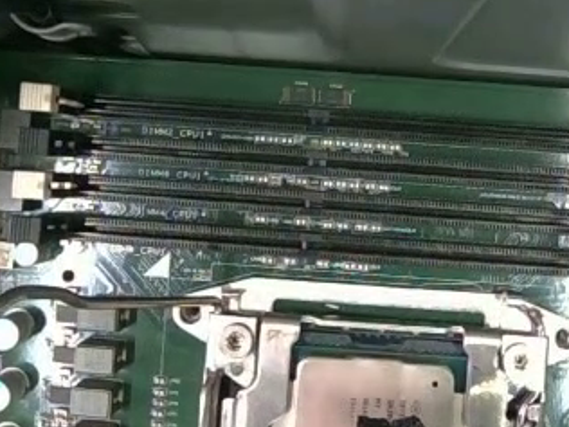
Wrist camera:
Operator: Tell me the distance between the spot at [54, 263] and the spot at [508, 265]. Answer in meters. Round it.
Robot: Approximately 0.11m
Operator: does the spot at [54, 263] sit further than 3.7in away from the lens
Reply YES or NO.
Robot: YES
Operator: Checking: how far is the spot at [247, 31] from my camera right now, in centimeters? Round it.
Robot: Approximately 16cm
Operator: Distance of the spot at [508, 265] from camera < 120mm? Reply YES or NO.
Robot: NO
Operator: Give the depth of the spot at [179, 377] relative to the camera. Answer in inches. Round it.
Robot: Approximately 7in
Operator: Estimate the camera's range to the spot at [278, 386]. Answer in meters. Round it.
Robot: Approximately 0.17m
